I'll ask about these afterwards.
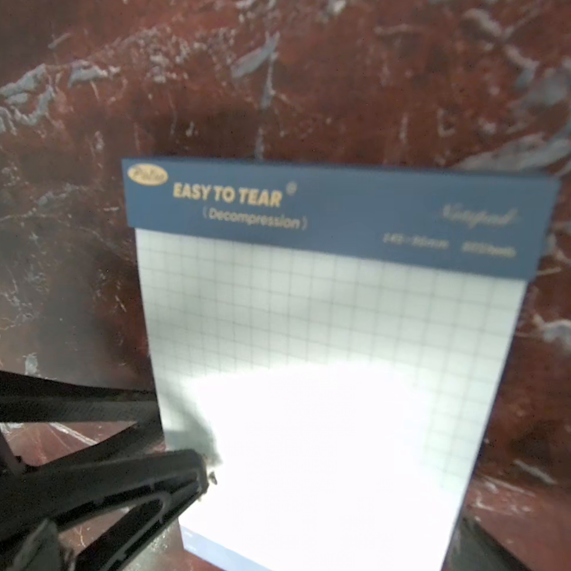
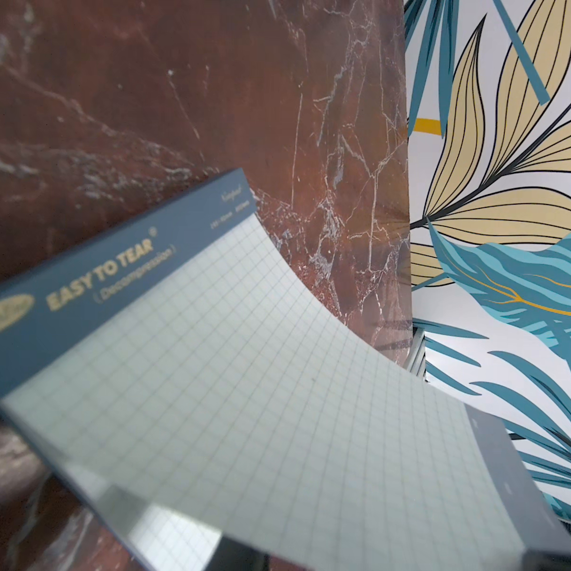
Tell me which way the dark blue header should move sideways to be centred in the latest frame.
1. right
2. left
1
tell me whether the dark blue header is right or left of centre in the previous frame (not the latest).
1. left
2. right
2
